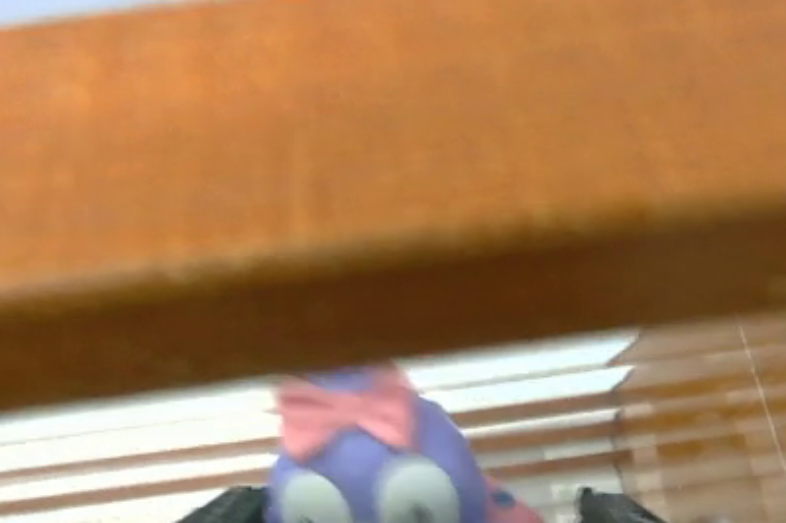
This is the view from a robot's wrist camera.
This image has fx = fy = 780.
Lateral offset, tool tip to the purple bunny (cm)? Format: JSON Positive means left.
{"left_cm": 0.4}
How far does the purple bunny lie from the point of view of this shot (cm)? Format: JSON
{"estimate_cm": 10.9}
